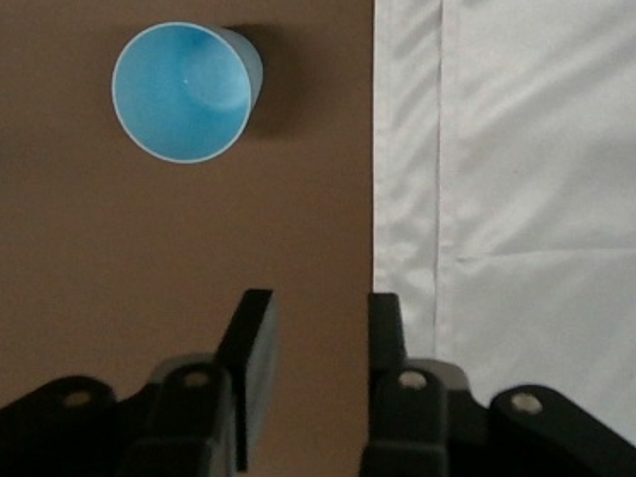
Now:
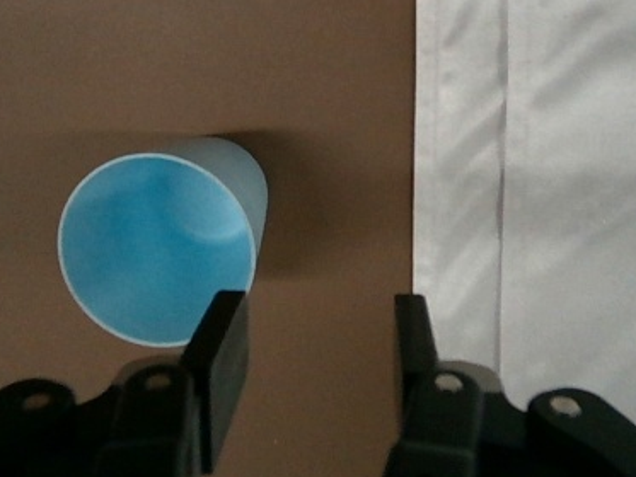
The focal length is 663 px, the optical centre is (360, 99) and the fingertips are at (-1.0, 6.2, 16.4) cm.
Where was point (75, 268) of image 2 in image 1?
[125, 106]
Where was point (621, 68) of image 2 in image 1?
out of view
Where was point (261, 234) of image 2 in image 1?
[255, 103]
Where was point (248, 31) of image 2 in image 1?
out of view
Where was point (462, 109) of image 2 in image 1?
[410, 7]
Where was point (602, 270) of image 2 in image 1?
[517, 132]
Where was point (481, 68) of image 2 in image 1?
out of view
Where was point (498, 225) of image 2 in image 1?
[437, 96]
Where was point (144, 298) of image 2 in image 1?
[172, 135]
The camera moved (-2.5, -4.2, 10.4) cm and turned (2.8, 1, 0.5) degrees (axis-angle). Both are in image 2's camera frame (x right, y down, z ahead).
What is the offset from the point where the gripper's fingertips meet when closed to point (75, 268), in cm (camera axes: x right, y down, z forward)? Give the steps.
Match in image 1: (125, 106)
Lens distortion: small
Corrected for the turn = (125, 106) rotated by (-2.8, -1, -0.5) degrees = (112, 141)
Shift in y = 141 - 268 = -127 px
Pixels from centre = 141 - 99 = 42 px
Depth = (focal length * move down - pixels from centre * move ahead) / shift = (663 * (-4.2) - 42 * 10.4) / (-127) = (-2784.6 - 436.8) / (-127) = -3221.4 / (-127) = 25.4 cm
Right of the camera = (x - centre x) * depth / focal length = (75 - 360) * 25.4 / 663 = -10.9 cm
Down from the camera = (y - centre y) * depth / focal length = (268 - 99) * 25.4 / 663 = 6.5 cm
Offset = (right, down, depth) - fingertips = (-10.9, 6.5, 25.4) - (-1.0, 6.2, 16.4) = (-9.9, 0.3, 9.0) cm
Would the fingertips close on that exact spot? no
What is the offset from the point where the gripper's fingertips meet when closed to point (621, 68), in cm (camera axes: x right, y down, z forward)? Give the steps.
Match in image 1: out of view, so can't triangulate
Depth by eye ~ 31.1 cm
Right of the camera = (x - centre x) * depth / focal length = (621 - 360) * 31.1 / 663 = 12.2 cm
Down from the camera = (y - centre y) * depth / focal length = (68 - 99) * 31.1 / 663 = -1.5 cm
Offset = (right, down, depth) - fingertips = (12.2, -1.5, 31.1) - (-1.0, 6.2, 16.4) = (13.2, -7.7, 14.7) cm
Would the fingertips close on that exact spot? no
